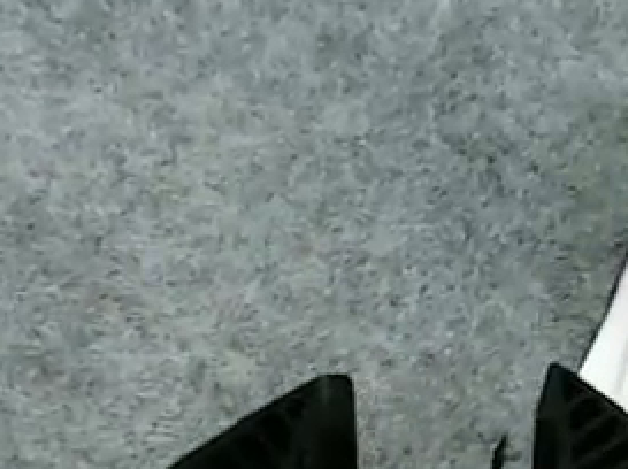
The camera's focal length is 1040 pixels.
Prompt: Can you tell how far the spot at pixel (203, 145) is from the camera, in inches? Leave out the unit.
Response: 6.9

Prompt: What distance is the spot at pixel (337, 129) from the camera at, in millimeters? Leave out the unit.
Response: 172

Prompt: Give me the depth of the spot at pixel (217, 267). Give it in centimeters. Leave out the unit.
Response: 18.2

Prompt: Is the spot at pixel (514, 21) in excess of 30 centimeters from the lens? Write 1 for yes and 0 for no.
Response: 0

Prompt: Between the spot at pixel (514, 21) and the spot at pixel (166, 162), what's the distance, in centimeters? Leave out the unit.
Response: 6.1

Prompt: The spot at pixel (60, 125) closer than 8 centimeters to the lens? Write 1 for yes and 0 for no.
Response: 0

